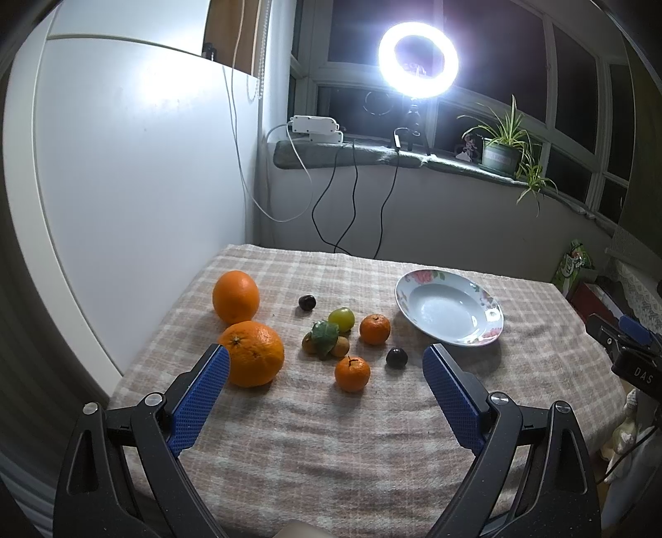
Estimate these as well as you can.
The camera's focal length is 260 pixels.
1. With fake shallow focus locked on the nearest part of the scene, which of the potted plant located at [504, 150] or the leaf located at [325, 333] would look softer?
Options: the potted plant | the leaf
the potted plant
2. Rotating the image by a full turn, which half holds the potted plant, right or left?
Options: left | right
right
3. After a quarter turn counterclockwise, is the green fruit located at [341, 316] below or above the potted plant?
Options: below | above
below
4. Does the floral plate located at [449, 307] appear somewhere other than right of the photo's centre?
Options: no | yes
no
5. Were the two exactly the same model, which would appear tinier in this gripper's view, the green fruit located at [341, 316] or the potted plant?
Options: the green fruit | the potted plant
the potted plant
